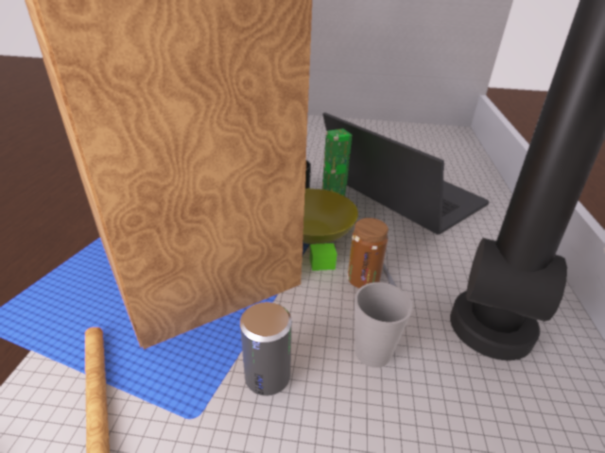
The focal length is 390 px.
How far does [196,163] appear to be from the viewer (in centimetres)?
49.5

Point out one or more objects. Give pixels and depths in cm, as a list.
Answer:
- jar (367,252): 67.1 cm
- box (337,160): 88.5 cm
- bowl (326,216): 90.8 cm
- laptop (405,179): 84.4 cm

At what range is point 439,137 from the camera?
1.36m

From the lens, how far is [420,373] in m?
0.58

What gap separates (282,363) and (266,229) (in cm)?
20.4

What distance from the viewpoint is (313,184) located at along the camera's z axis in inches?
41.50

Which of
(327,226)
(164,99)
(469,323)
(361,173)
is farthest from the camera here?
(361,173)

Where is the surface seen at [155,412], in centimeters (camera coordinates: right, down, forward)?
(-19.4, 24.6, 52.1)

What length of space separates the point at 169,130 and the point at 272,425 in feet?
1.28

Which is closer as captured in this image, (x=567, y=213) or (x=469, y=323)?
(x=567, y=213)

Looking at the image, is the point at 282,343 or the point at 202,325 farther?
the point at 202,325

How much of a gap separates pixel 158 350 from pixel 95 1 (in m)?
0.46

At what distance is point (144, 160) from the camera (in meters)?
0.46

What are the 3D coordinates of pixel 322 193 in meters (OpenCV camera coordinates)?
(0.047, -0.076, 0.918)

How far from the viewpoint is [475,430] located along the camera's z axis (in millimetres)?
515

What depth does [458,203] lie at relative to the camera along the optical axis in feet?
3.19

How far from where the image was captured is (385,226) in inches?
26.72

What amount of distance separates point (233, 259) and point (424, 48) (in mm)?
1103
